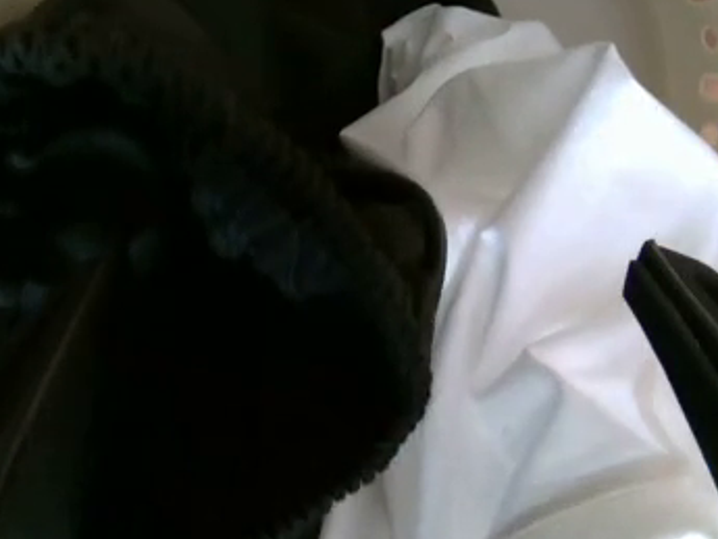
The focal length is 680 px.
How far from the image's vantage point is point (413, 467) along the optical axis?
0.698 feet

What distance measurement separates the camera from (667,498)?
188mm

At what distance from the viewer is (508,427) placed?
0.210 metres

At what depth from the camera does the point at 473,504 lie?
205mm

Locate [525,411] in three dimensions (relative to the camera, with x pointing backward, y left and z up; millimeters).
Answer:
(-210, -52, -44)

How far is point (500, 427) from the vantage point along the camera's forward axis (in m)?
0.211

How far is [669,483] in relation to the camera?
0.192 m

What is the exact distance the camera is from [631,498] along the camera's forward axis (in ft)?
0.619

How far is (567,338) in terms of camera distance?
0.219 meters

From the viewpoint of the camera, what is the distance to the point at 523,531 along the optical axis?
0.192 metres
